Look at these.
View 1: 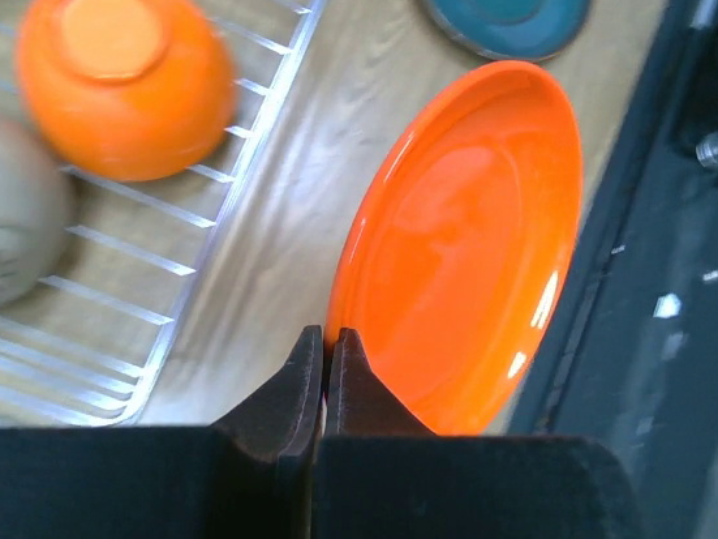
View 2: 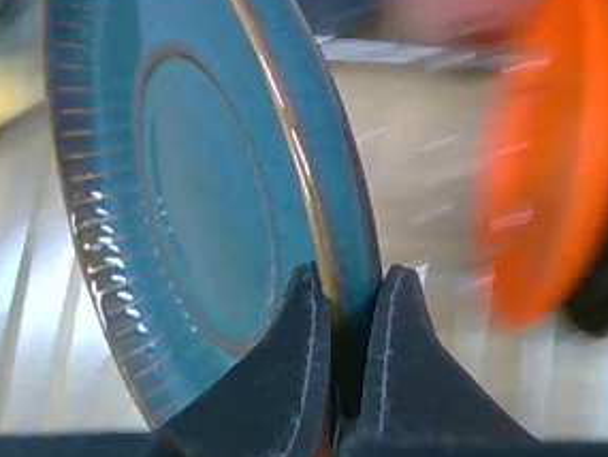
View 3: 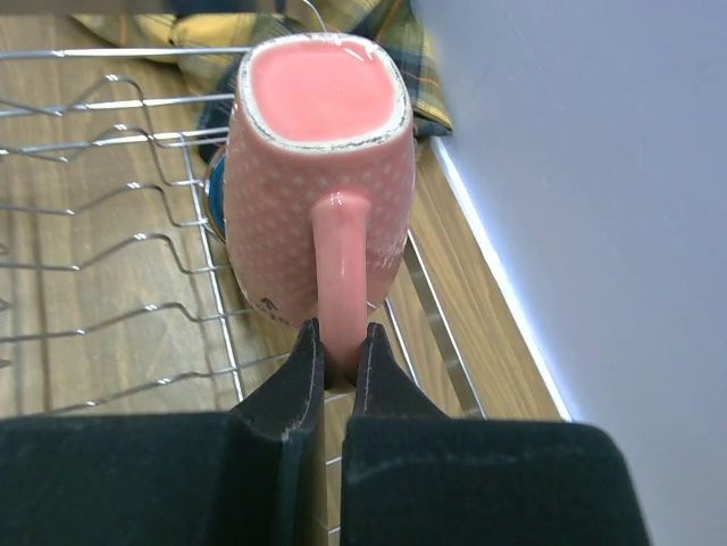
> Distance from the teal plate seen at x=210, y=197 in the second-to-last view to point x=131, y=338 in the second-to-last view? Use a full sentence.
Measured in 3D, the distance from point x=131, y=338 in the second-to-last view to the teal plate seen at x=210, y=197 in the second-to-last view is 2.1 inches.
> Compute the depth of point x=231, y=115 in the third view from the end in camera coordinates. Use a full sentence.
Seen from the camera, point x=231, y=115 in the third view from the end lies at a depth of 11.8 inches.
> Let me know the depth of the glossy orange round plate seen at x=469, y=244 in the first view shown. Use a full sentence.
Looking through the camera, the glossy orange round plate seen at x=469, y=244 in the first view shown is about 7.5 inches away.
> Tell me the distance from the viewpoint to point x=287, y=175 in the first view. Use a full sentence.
Judging by eye, point x=287, y=175 in the first view is 13.1 inches from the camera.
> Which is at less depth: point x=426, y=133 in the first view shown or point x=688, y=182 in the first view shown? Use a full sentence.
Out of point x=426, y=133 in the first view shown and point x=688, y=182 in the first view shown, closest to the camera is point x=426, y=133 in the first view shown.
